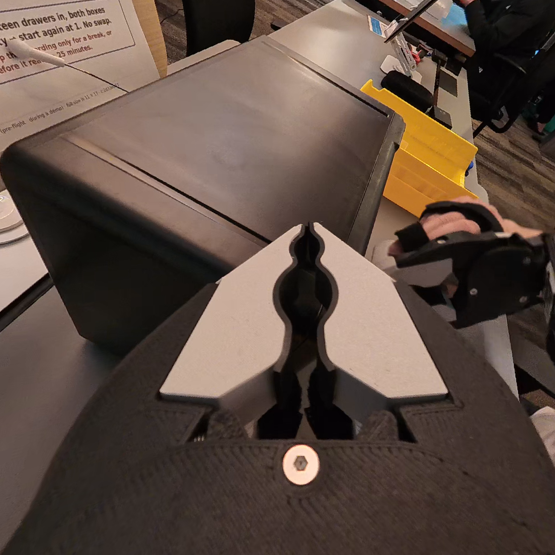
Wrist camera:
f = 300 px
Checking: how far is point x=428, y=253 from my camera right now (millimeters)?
212

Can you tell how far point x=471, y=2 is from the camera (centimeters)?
142.3

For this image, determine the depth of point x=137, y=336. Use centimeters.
23.0

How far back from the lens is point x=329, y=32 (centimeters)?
106.1

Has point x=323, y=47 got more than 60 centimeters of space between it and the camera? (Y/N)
Y

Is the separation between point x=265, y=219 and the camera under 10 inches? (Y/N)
Y

